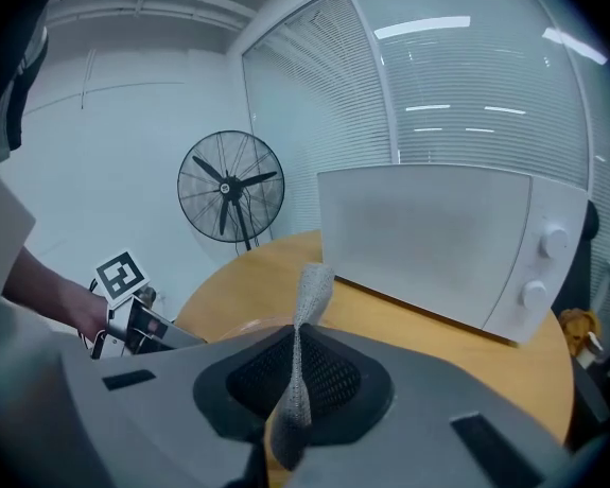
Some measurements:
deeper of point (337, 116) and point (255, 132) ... point (255, 132)
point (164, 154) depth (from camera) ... 86 centimeters
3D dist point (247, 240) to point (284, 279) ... 79 centimeters
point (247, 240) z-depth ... 113 centimeters
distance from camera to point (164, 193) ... 93 centimeters
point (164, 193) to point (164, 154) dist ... 30 centimeters
